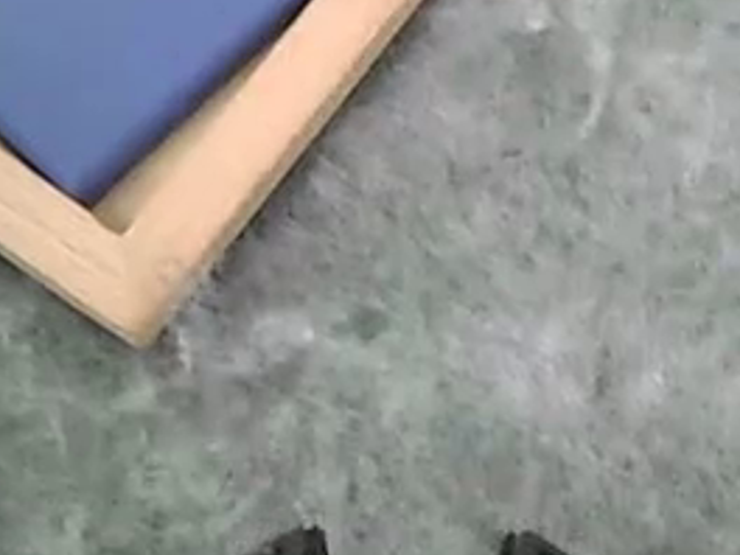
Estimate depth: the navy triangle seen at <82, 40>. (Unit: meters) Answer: Roughly 0.170 m.
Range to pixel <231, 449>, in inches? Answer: Roughly 6.5 in.
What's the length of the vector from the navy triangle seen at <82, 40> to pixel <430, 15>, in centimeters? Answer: Roughly 4.8 cm.
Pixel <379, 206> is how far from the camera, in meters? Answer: Roughly 0.176 m.
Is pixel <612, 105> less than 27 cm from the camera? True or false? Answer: True.
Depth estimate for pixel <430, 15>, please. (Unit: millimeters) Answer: Roughly 183 mm.
